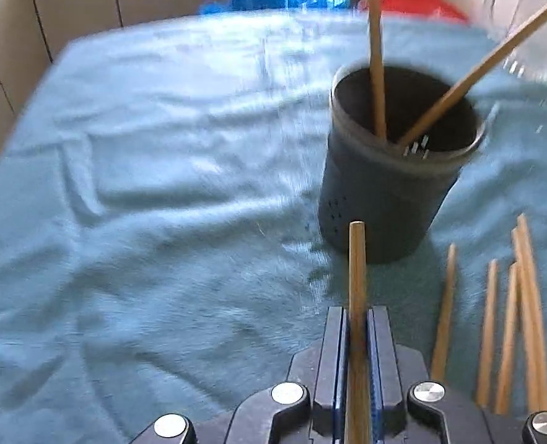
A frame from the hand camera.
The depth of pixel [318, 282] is 0.23 m.
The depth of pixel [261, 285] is 0.23 m.
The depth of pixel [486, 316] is 0.21 m.
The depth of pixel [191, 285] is 0.23 m.
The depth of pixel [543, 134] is 0.31 m.
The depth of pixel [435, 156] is 0.16 m.
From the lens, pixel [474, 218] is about 0.26 m away.
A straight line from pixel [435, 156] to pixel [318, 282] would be 0.11 m long.
